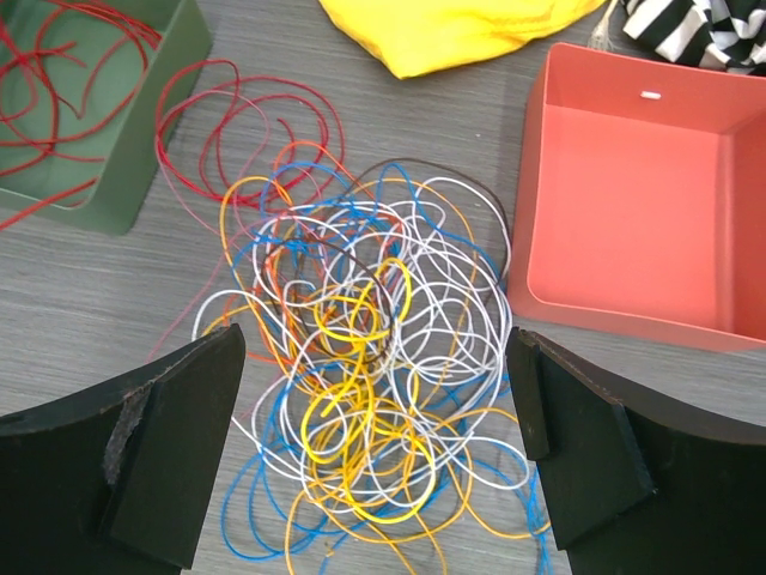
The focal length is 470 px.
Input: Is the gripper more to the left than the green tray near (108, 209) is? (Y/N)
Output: N
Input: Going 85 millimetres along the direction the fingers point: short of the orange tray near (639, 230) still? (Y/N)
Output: Y
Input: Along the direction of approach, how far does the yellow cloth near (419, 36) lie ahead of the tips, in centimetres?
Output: 30.3 centimetres
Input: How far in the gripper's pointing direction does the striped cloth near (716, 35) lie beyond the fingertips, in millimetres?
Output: 314 millimetres
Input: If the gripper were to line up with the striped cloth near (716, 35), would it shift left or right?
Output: right
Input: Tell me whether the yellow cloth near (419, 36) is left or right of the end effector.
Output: right
